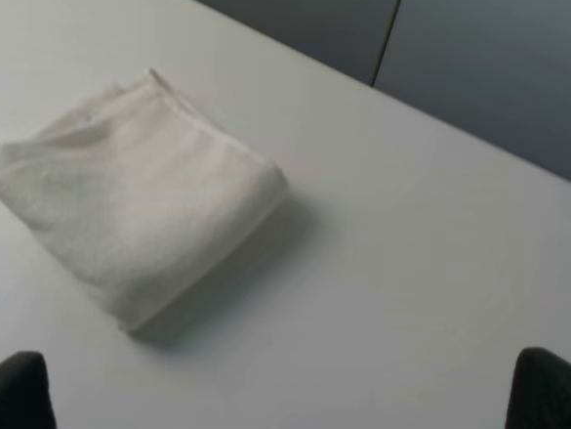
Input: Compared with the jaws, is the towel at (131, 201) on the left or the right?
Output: Left!
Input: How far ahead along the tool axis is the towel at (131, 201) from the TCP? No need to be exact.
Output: Approximately 0.31 m.
